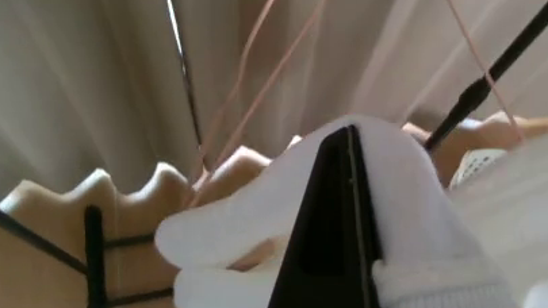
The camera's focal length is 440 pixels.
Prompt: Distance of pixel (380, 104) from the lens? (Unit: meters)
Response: Approximately 1.3 m.

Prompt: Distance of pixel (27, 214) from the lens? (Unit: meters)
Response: Approximately 1.3 m.

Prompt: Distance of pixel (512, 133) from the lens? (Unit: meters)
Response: Approximately 1.6 m.

